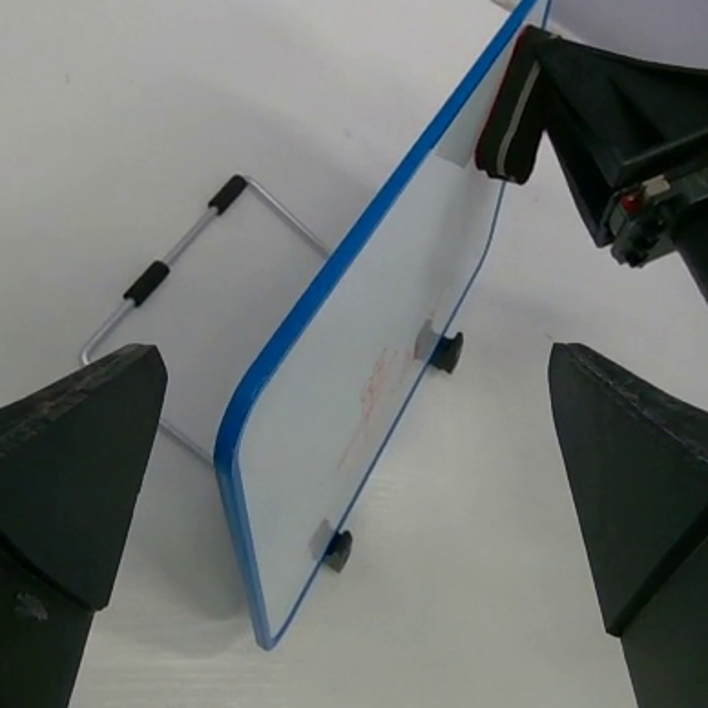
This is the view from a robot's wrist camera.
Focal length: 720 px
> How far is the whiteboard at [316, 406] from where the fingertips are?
9.2 centimetres
